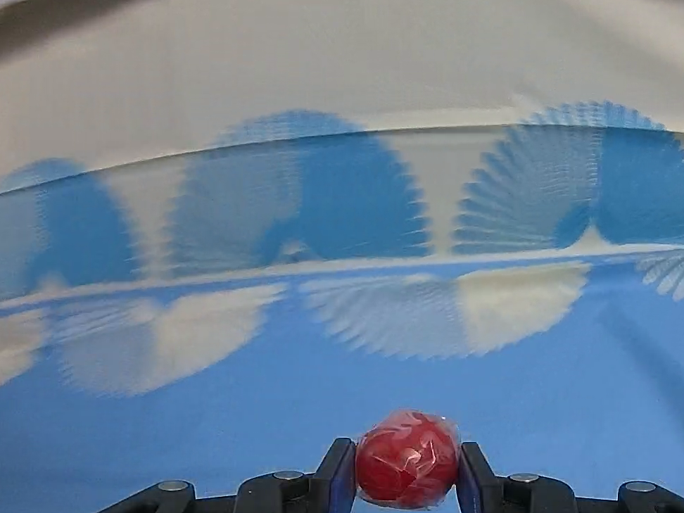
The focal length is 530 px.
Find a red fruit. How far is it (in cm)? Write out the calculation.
Position in the image: (409, 457)
Opposite edges: (356, 456), (456, 462)
Size in pixels = √((456 − 356)² + (462 − 456)²) = 100 px
Actual size ≈ 2.6 cm
Distance = focal length × actual size / size in pixels = 530 × 2.6 / 100 = 13.8 cm
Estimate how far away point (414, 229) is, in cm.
50.1
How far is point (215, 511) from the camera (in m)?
0.092
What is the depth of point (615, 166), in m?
0.473
